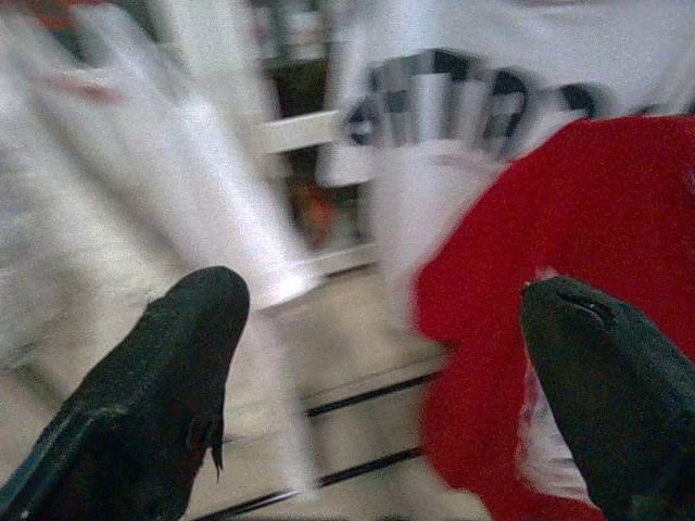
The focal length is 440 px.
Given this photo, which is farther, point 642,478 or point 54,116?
point 54,116

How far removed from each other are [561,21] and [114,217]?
39.2 centimetres

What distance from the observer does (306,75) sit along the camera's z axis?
2.736 feet

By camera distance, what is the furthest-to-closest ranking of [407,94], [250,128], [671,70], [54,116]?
1. [250,128]
2. [407,94]
3. [671,70]
4. [54,116]

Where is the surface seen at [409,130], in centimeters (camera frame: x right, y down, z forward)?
(6.7, -14.8, 50.4)

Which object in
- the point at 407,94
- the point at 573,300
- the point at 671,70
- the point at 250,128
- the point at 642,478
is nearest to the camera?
the point at 642,478

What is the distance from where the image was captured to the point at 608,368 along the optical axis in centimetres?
7.2

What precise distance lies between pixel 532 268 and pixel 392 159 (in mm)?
242

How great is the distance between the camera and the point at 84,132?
0.293 metres

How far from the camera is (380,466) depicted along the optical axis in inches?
31.51

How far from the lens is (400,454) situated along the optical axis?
0.810m

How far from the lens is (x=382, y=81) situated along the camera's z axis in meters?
0.483

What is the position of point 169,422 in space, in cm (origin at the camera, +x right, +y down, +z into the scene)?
(-2.8, 2.5, 6.7)

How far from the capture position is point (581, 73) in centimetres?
39.9

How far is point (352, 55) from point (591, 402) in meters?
0.477

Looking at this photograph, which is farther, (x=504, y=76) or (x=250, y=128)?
(x=250, y=128)

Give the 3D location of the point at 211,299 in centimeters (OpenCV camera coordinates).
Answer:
(-2.6, 0.7, 8.4)

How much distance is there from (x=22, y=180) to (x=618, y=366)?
0.339 m

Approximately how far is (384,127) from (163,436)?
1.588ft

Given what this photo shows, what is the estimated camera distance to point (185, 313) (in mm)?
76

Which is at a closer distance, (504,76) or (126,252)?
(126,252)

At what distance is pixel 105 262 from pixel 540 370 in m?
0.282

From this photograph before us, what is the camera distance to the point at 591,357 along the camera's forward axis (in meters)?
0.076
